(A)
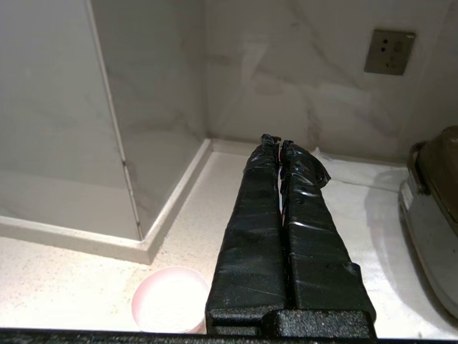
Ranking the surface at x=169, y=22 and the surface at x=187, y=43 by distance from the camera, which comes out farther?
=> surface at x=187, y=43
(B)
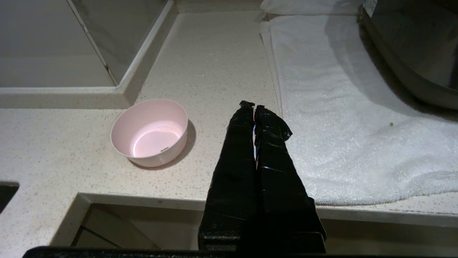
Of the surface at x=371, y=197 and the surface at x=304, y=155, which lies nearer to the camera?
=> surface at x=371, y=197
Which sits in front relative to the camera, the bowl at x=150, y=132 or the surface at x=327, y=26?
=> bowl at x=150, y=132
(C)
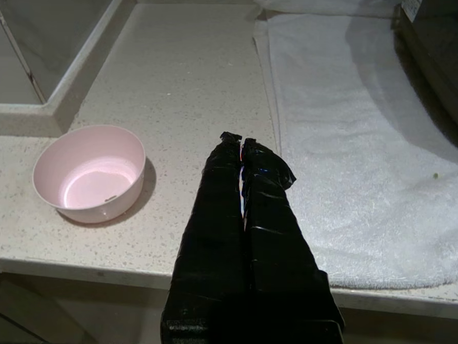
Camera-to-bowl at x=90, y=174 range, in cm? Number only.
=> 38.8
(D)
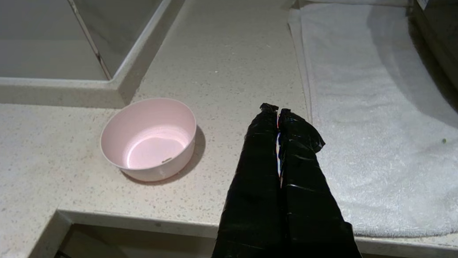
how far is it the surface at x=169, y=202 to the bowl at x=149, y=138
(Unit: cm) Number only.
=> 10.4
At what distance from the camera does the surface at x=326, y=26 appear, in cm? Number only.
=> 56.4
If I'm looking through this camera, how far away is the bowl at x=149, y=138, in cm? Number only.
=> 41.0
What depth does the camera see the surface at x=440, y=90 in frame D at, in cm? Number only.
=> 41.5
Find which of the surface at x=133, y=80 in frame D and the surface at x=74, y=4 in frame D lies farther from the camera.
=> surface at x=133, y=80 in frame D
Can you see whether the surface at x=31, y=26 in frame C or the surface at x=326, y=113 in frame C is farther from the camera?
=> surface at x=326, y=113 in frame C
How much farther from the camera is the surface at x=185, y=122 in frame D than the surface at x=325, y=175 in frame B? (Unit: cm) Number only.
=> 6.6
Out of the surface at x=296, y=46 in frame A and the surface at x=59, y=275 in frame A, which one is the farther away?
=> surface at x=296, y=46 in frame A
